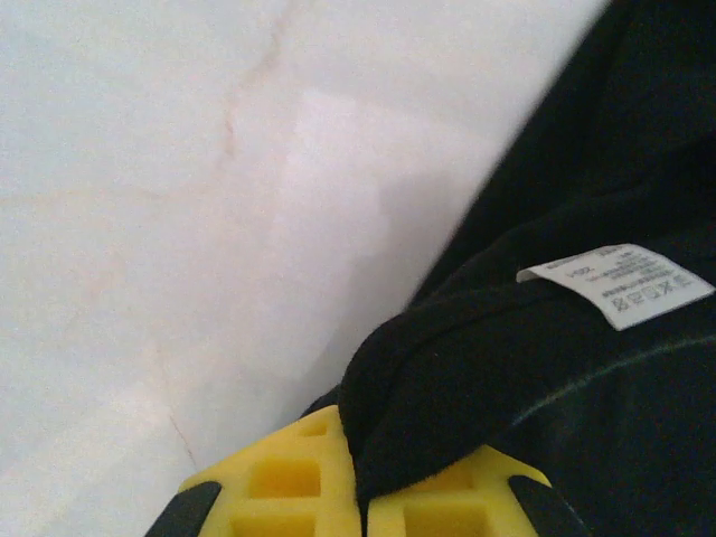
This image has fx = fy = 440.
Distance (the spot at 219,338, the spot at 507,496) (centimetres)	16
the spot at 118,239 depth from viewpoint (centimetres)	19
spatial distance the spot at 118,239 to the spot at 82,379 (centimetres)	7
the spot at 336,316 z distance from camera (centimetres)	18
